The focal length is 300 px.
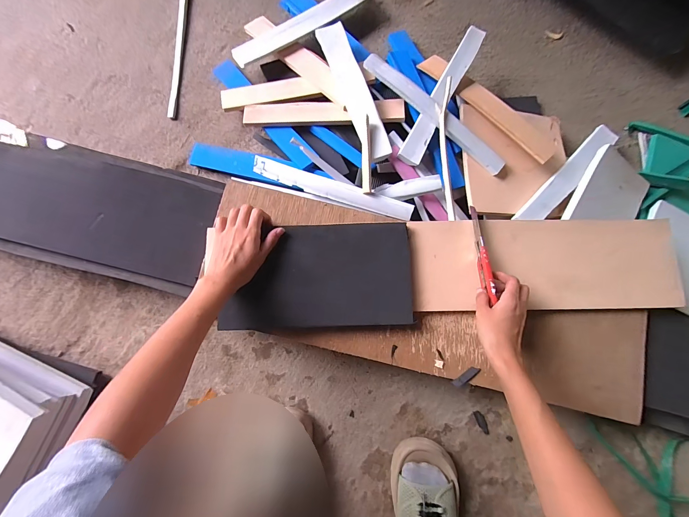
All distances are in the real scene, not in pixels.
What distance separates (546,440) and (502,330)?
0.397ft

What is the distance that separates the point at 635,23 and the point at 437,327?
751mm

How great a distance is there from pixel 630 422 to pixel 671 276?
0.228 m

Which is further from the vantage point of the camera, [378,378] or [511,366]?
[378,378]

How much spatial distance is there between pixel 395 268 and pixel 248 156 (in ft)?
1.079

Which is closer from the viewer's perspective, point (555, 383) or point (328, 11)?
point (555, 383)

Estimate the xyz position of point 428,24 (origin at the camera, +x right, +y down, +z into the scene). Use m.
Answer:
(0.174, -0.486, 0.621)

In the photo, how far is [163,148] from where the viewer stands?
56.1cm

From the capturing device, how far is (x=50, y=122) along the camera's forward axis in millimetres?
564

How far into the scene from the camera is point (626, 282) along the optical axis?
0.449 m

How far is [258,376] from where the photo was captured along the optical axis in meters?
0.511

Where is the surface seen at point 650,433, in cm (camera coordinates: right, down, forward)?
(51.9, 29.7, 50.8)

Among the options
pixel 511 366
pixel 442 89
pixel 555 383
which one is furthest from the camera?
pixel 442 89

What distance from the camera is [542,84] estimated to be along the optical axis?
1.998 ft

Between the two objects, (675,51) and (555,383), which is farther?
(675,51)

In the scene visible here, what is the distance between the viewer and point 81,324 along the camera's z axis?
1.687 feet

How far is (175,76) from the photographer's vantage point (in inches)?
22.93

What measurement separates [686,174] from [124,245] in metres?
0.992

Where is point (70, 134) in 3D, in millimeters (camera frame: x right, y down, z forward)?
(-513, -232, 559)

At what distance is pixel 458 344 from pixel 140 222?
1.785ft

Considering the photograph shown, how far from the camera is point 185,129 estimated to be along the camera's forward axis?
568mm

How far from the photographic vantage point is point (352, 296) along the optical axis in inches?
18.02

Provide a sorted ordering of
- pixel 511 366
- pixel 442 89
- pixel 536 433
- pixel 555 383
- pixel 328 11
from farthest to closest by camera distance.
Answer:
pixel 328 11 → pixel 442 89 → pixel 555 383 → pixel 511 366 → pixel 536 433
